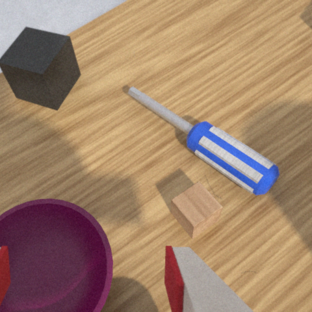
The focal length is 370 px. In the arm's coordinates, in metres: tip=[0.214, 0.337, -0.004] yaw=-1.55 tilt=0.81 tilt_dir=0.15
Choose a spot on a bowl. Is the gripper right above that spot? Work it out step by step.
Bowl: at (52, 257)
Spot straight below the gripper: (103, 287)
Error right in the picture ~ -0.033 m
Error up in the picture ~ 0.022 m
Picture right, in the arm's axes = (cos(yaw), sin(yaw)) = (cos(-1.55), sin(-1.55)) = (0.021, -1.000)
Picture up, in the arm's axes = (-sin(yaw), cos(yaw)) = (1.000, 0.021)
Move = error right * picture right + error up * picture up = -0.033 * (0.021, -1.000) + 0.022 * (1.000, 0.021) = (0.021, 0.033) m
New position = tip + move = (0.214, 0.337) + (0.021, 0.033) = (0.235, 0.370) m
Length of the move = sqrt(0.021**2 + 0.033**2) = 0.039 m
Lined up (within 0.02 m)? 0.039 >= 0.02, so no
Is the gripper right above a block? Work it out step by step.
Block: at (41, 67)
Spot straight below the gripper: (103, 287)
Error right in the picture ~ -0.040 m
Error up in the picture ~ 0.140 m
Picture right, in the arm's axes = (cos(yaw), sin(yaw)) = (cos(-1.55), sin(-1.55)) = (0.021, -1.000)
Picture up, in the arm's axes = (-sin(yaw), cos(yaw)) = (1.000, 0.021)
Move = error right * picture right + error up * picture up = -0.040 * (0.021, -1.000) + 0.140 * (1.000, 0.021) = (0.139, 0.043) m
New position = tip + move = (0.214, 0.337) + (0.139, 0.043) = (0.353, 0.380) m
Length of the move = sqrt(0.139**2 + 0.043**2) = 0.145 m
Lined up (within 0.02 m)? 0.145 >= 0.02, so no
